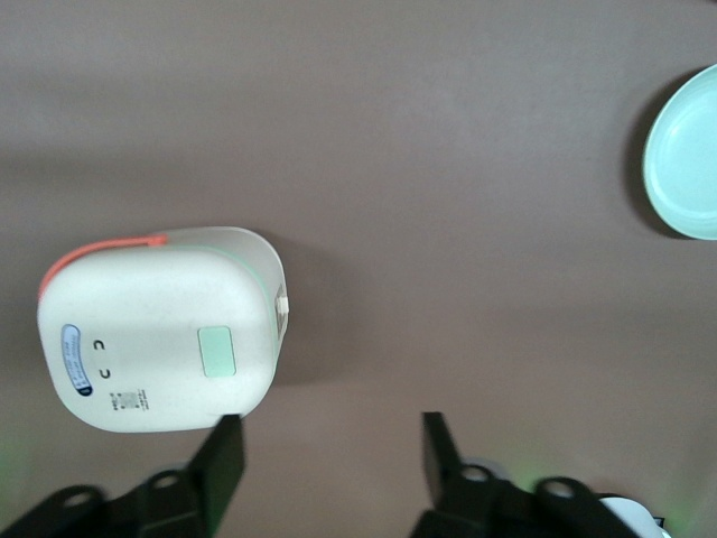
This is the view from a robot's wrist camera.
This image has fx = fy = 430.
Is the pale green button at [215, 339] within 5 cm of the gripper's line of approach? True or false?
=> false
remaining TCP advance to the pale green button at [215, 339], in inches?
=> Roughly 7.5 in.
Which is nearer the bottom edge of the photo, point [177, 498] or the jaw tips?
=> Point [177, 498].
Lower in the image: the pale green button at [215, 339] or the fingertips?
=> The fingertips.
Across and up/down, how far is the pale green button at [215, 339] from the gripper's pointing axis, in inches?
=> Left: 4.4 in; down: 1.1 in.
